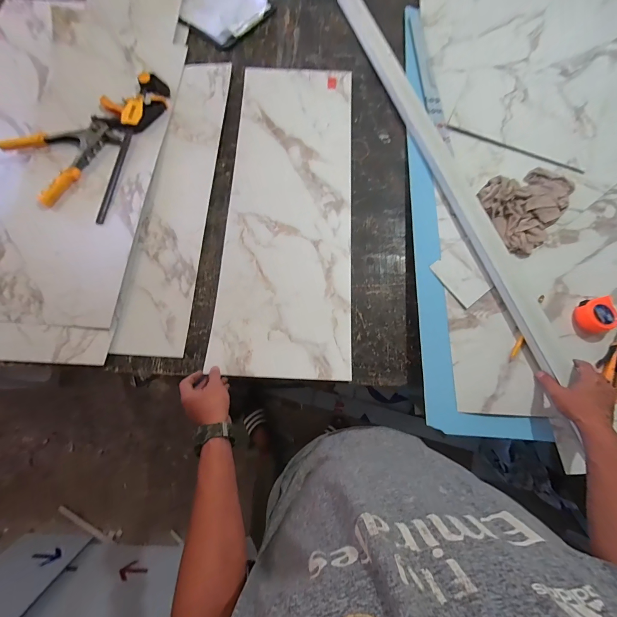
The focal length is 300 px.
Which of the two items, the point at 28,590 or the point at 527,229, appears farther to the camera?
the point at 28,590

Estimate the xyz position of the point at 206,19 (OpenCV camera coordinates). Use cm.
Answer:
(-31.5, -89.7, 93.3)

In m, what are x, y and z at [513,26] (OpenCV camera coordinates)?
(0.639, -0.878, 0.939)

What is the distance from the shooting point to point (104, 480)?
1357 mm

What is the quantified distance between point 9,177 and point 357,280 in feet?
2.977

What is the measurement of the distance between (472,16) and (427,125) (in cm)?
46.9

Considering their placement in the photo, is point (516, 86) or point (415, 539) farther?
point (516, 86)

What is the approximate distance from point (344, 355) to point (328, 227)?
31.1cm

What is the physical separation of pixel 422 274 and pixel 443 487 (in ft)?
1.372

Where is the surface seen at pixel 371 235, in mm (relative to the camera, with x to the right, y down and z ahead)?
(152, -177, 729)

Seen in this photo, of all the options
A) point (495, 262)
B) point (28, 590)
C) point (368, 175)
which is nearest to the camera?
point (495, 262)

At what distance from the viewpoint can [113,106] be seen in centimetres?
82.0

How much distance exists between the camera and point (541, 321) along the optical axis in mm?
613

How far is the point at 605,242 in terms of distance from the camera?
0.702 meters

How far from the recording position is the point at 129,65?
871 millimetres

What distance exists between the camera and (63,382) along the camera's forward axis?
1.500 meters

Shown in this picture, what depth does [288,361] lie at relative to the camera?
0.627 meters

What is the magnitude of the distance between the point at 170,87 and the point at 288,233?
58.0 centimetres

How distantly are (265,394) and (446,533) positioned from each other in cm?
120.4

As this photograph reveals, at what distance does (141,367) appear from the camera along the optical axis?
2.092ft

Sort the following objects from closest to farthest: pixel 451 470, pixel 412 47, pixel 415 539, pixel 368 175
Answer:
pixel 415 539 < pixel 451 470 < pixel 368 175 < pixel 412 47

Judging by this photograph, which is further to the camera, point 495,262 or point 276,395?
point 276,395

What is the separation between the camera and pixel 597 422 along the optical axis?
0.484 m
